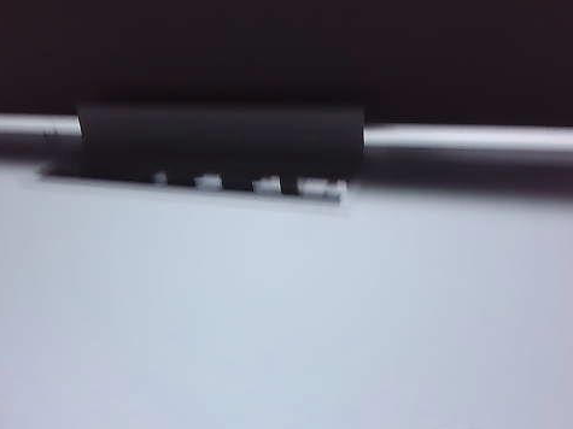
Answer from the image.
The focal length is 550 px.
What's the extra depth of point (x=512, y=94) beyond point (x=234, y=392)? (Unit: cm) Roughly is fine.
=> 19
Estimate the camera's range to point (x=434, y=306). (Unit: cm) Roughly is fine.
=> 36
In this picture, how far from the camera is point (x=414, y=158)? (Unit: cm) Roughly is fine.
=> 57
